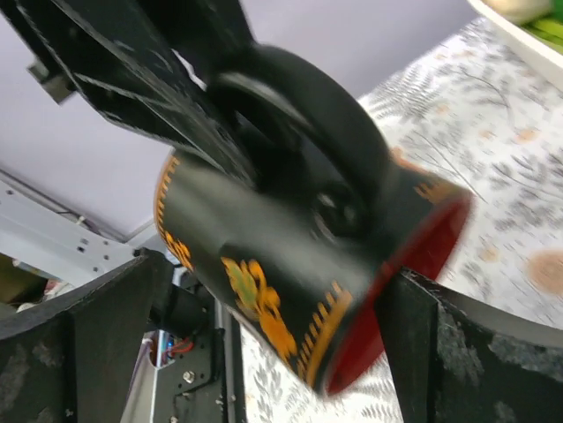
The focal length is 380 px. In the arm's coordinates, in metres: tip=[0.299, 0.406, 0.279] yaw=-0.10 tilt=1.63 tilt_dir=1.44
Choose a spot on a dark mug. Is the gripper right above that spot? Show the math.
Dark mug: pixel (294, 245)
Going straight down, the gripper lands at: (260, 262)
Offset right in the image ~ 0.020 m
Offset up in the image ~ -0.007 m (measured parallel to the ground, though from here the point appears above the landing spot)
Image right, in the arm's axes = (cos(yaw), sin(yaw)) = (cos(-0.10), sin(-0.10)) = (0.995, -0.100)
Image up, in the arm's axes = (-sin(yaw), cos(yaw)) = (0.100, 0.995)
Move = offset right * image right + offset up * image up = 0.020 * (0.995, -0.100) + (-0.007) * (0.100, 0.995) = (0.019, -0.009) m
Target = tip + move = (0.299, 0.406) + (0.019, -0.009) = (0.318, 0.397) m
Length of the move = sqrt(0.019**2 + (-0.009)**2) = 0.021 m
Lined up (within 0.02 m)? 0.021 >= 0.02, so no
